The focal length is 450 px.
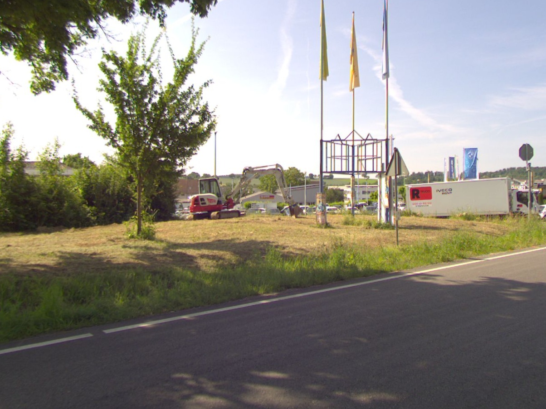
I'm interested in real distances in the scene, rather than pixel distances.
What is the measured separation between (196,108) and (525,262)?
9.37 metres

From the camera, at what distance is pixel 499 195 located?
32739 mm

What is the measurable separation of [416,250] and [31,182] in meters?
18.4

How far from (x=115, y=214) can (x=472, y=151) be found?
4434 centimetres

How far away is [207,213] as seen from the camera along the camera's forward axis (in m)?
26.9

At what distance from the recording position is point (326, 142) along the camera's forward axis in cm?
2321

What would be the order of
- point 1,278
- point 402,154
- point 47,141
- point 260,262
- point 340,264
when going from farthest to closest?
1. point 47,141
2. point 402,154
3. point 260,262
4. point 340,264
5. point 1,278

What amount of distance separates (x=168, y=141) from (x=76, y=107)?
2.83 metres

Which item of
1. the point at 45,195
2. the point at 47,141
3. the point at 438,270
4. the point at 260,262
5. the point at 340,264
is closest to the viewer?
the point at 340,264

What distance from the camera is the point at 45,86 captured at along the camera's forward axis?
1337 centimetres

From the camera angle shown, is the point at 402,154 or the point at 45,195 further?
the point at 45,195

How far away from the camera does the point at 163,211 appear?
96.3 ft

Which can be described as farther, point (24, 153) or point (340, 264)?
point (24, 153)

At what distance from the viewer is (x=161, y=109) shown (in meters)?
13.5

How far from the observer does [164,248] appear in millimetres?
11952

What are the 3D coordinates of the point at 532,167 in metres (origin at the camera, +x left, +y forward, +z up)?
(-14.51, 25.48, 2.00)

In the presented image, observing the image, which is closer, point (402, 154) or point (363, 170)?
point (402, 154)

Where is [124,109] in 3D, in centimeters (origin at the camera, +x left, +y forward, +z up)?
(462, 1387, 286)

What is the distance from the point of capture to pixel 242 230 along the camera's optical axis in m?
16.0

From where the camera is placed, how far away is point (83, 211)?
76.1ft

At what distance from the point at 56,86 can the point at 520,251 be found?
14.4 meters

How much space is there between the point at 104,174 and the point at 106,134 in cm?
1243

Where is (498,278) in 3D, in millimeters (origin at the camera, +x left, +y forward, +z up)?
(-4237, 8590, -1345)
